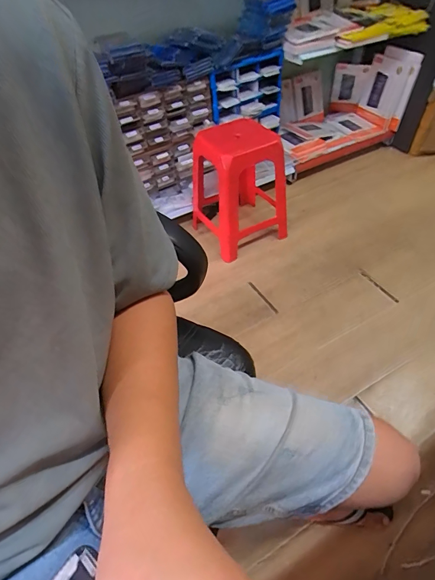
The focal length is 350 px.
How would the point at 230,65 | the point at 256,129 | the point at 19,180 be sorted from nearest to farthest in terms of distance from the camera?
the point at 19,180 < the point at 256,129 < the point at 230,65

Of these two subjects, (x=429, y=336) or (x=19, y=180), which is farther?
(x=429, y=336)

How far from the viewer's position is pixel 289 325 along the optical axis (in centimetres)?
123.7

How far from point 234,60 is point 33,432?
5.309 feet

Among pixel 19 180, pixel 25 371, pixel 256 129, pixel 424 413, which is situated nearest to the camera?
pixel 19 180

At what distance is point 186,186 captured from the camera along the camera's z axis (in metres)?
1.606

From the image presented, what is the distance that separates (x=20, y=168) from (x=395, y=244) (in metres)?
1.592

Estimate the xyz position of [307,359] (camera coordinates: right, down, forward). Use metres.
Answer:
(0.293, 0.230, 1.151)

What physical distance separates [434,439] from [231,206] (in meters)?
0.971

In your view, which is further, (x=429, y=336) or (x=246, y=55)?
(x=246, y=55)

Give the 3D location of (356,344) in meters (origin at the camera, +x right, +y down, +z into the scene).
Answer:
(0.478, 0.186, 1.207)

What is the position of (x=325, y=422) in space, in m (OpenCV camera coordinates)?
(0.142, 0.173, 0.459)

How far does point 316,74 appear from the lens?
1.713 metres

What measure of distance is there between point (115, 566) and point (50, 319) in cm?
14.7

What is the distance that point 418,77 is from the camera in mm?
1736

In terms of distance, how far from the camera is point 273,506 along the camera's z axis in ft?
1.446

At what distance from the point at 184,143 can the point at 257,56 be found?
0.462 m

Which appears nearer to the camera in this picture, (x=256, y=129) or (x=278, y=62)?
(x=256, y=129)

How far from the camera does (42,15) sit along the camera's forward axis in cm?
19.0

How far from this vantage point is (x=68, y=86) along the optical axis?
202 mm

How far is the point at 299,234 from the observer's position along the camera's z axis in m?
1.535

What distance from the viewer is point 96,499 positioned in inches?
13.48

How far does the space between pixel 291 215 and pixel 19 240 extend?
152.2 cm
